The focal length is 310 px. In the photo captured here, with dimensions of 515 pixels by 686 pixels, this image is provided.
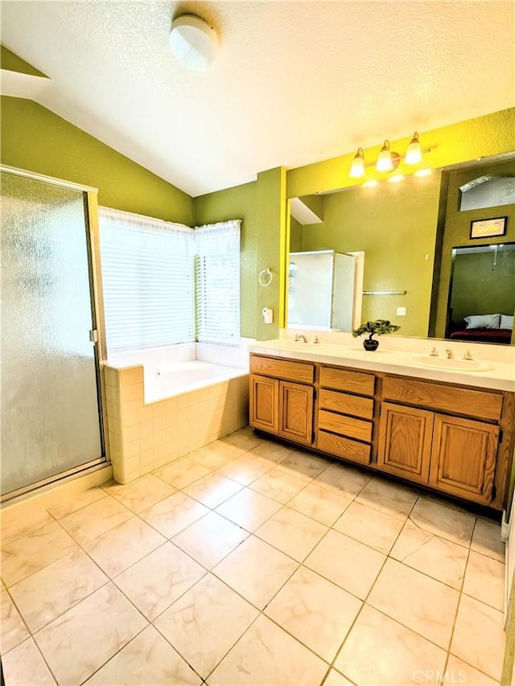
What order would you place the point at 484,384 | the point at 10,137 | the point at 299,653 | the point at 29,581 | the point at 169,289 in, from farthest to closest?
the point at 169,289
the point at 10,137
the point at 484,384
the point at 29,581
the point at 299,653

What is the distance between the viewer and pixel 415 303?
2.39 meters

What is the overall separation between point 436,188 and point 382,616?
8.40 feet

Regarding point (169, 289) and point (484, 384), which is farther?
point (169, 289)

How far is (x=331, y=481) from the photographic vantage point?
223 cm

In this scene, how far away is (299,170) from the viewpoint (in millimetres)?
2854

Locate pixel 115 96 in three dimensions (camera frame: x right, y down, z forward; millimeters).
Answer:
(-1035, -1794, 2293)

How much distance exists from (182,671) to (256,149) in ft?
10.6

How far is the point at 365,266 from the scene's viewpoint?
2.57m

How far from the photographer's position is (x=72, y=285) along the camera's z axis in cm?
199

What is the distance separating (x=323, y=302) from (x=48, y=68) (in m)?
2.61

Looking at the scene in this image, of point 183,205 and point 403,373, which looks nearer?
point 403,373

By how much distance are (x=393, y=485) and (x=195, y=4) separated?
3.05 meters

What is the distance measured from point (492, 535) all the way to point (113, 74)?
3.63m

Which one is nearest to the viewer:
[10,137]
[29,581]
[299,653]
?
[299,653]

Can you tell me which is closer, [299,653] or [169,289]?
[299,653]

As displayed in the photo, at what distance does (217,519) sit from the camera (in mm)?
1834

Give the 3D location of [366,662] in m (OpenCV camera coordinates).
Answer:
(0.39, 1.14, 1.13)

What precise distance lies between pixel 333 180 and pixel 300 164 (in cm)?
37

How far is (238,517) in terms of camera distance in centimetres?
185

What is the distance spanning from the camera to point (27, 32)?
1.89m

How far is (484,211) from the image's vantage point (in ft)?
6.90

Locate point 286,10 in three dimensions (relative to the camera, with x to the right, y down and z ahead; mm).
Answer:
(149, -1685, 1596)
